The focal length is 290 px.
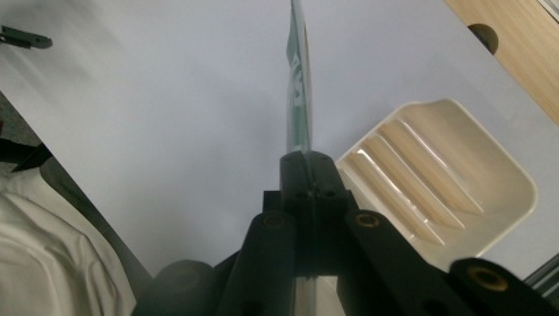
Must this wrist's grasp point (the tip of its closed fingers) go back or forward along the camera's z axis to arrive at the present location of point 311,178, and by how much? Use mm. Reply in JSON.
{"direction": "back", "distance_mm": 18}

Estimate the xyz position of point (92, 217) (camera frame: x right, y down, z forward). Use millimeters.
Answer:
(-318, 103, 486)

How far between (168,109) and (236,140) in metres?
0.10

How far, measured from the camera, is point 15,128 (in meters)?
1.12

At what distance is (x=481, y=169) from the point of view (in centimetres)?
29.7

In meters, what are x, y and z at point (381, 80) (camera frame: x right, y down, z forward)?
(0.123, -0.092, 0.344)

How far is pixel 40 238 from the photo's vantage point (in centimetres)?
43.6

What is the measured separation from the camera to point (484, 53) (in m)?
0.33

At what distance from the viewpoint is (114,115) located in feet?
1.23

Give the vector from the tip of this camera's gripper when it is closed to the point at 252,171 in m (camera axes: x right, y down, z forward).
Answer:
(-0.042, 0.011, 0.245)

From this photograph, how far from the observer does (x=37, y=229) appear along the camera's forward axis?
44.8 centimetres

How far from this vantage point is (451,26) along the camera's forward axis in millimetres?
336

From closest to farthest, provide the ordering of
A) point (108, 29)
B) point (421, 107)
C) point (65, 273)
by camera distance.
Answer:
point (421, 107)
point (108, 29)
point (65, 273)

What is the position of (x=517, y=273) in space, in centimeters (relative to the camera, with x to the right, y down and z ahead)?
(28.1, 13.6, 33.5)

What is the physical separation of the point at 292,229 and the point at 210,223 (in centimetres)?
31.5

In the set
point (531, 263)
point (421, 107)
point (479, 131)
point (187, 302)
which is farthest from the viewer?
point (531, 263)

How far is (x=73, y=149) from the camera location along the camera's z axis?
1.247 feet

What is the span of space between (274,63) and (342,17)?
98mm

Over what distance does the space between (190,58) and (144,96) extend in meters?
0.08

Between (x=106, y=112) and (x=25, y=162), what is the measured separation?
0.39 metres

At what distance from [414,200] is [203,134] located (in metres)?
0.27

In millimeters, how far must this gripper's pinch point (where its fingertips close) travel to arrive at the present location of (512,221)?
248

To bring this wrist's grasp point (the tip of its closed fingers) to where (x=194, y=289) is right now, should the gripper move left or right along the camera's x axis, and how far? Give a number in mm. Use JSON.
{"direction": "left", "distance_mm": 25}

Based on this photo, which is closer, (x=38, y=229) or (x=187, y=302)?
(x=187, y=302)

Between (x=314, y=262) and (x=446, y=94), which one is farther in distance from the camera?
(x=446, y=94)

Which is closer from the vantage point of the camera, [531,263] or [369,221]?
[369,221]

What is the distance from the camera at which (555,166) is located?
0.33m
